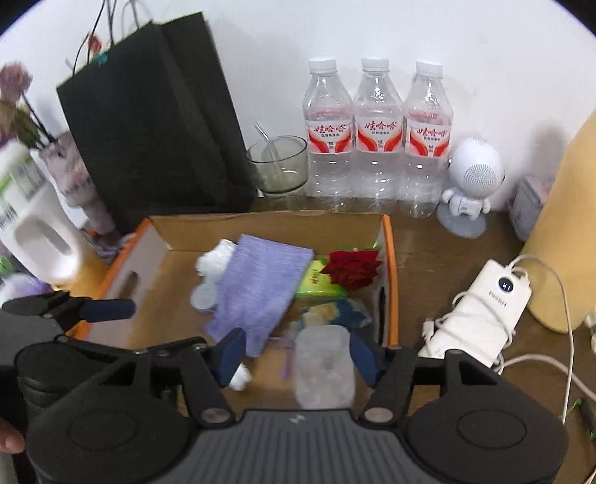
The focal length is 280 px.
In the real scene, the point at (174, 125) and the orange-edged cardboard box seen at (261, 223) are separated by 162 millimeters, point to point.
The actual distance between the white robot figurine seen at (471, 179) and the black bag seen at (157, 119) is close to 391 millimeters.
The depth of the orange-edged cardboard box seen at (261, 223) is 333 millimeters.
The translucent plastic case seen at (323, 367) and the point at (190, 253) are 287 millimeters apart.
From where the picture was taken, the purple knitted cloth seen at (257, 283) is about 308 millimeters away.
